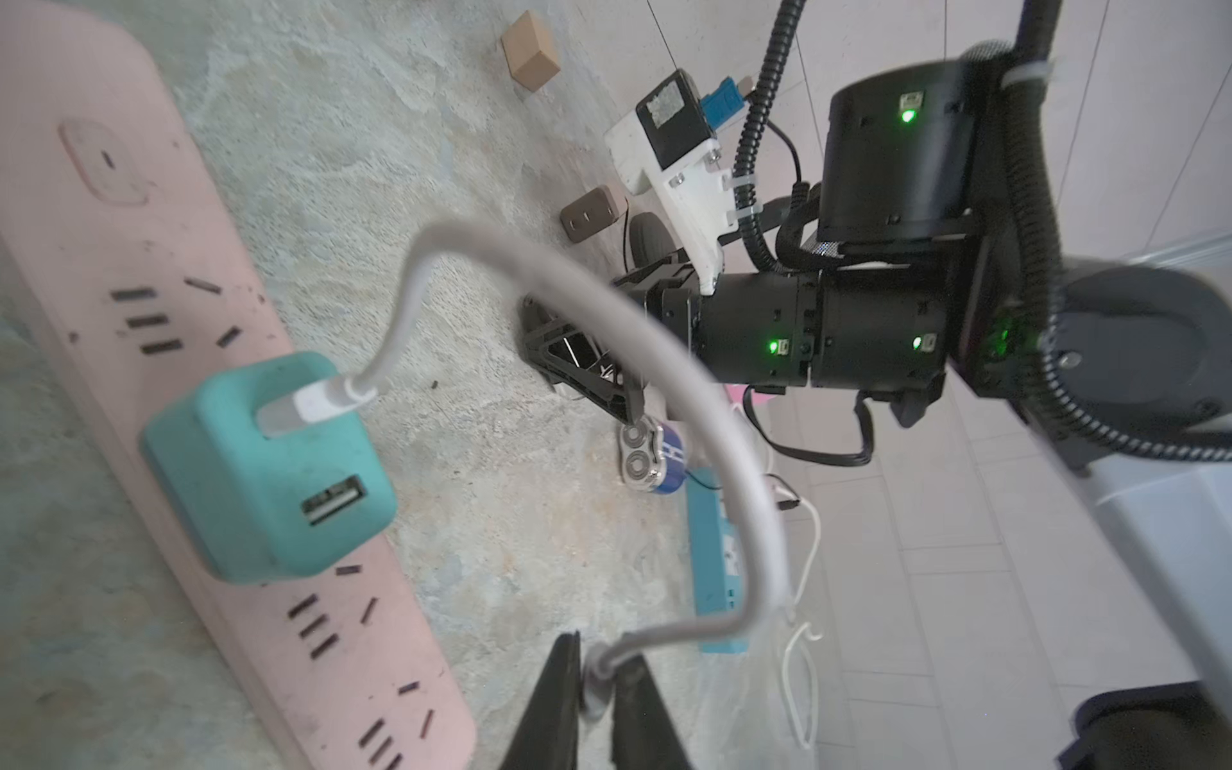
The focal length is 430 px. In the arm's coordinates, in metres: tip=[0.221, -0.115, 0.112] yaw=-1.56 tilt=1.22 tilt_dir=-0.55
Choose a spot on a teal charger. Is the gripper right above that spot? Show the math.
Teal charger: pixel (280, 504)
Where the gripper would land: (360, 642)
Gap right in the image ≈ -0.054 m
Gap up in the image ≈ 0.026 m
Image right, in the arm's axes = (cos(yaw), sin(yaw)) = (cos(-1.56), sin(-1.56)) = (0.011, -1.000)
Image up, in the arm's axes = (-sin(yaw), cos(yaw)) = (1.000, 0.011)
Move = gap right × image right + gap up × image up = -0.054 × (0.011, -1.000) + 0.026 × (1.000, 0.011) = (0.025, 0.054) m
Goal = tip + move = (0.221, -0.115) + (0.025, 0.054) = (0.246, -0.061) m
Length of the move = √(0.025² + 0.054²) = 0.060 m
Lined up (within 0.02 m)? 0.060 ≥ 0.02, so no
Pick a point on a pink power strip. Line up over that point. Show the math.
Pink power strip: pixel (126, 268)
Where the gripper would land: (360, 642)
Gap right in the image ≈ -0.087 m
Gap up in the image ≈ 0.086 m
Image right, in the arm's axes = (cos(yaw), sin(yaw)) = (cos(-1.56), sin(-1.56)) = (0.011, -1.000)
Image up, in the arm's axes = (-sin(yaw), cos(yaw)) = (1.000, 0.011)
Move = gap right × image right + gap up × image up = -0.087 × (0.011, -1.000) + 0.086 × (1.000, 0.011) = (0.085, 0.088) m
Goal = tip + move = (0.221, -0.115) + (0.085, 0.088) = (0.306, -0.027) m
Length of the move = √(0.085² + 0.088²) = 0.122 m
Lined up already (within 0.02 m)? 0.122 ≥ 0.02, so no
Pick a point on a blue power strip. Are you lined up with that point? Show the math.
Blue power strip: pixel (712, 533)
Where the gripper would land: (360, 642)
Gap right in the image ≈ 0.304 m
Gap up in the image ≈ 0.075 m
Image right, in the arm's axes = (cos(yaw), sin(yaw)) = (cos(-1.56), sin(-1.56)) = (0.011, -1.000)
Image up, in the arm's axes = (-sin(yaw), cos(yaw)) = (1.000, 0.011)
Move = gap right × image right + gap up × image up = 0.304 × (0.011, -1.000) + 0.075 × (1.000, 0.011) = (0.078, -0.303) m
Goal = tip + move = (0.221, -0.115) + (0.078, -0.303) = (0.299, -0.418) m
Length of the move = √(0.078² + (-0.303)²) = 0.313 m
Lined up (within 0.02 m)? 0.313 ≥ 0.02, so no
